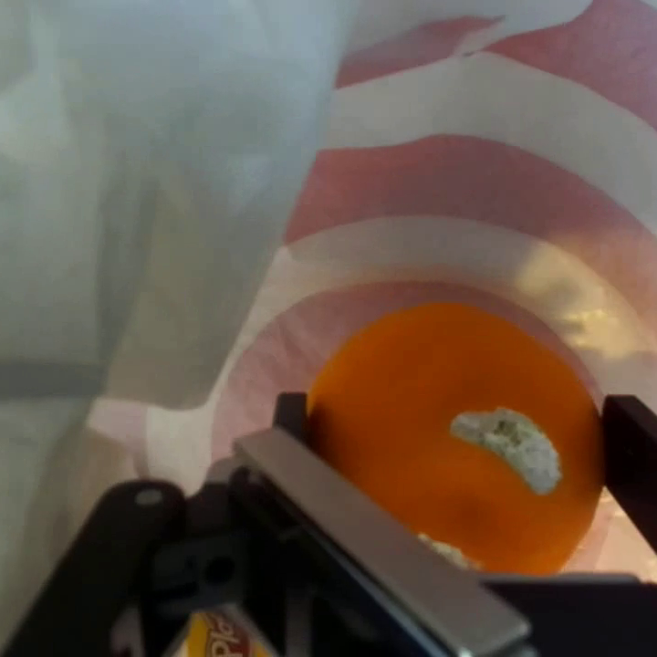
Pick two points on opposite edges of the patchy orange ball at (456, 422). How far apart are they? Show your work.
True span: about 6.8 cm
Opposite edges: (344, 343), (592, 519)
Span in pixels = sqrt((592 - 344)^2 + (519 - 343)^2) = 304 px
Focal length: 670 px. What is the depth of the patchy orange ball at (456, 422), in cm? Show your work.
Depth = focal length * true span / span in pixels = 670 * 6.8 / 304 = 15.0 cm
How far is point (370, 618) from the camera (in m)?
0.084
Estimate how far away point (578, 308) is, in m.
0.186
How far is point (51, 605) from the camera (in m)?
0.082
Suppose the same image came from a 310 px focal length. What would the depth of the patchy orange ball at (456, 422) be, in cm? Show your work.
Depth = focal length * true span / span in pixels = 310 * 6.8 / 304 = 6.9 cm
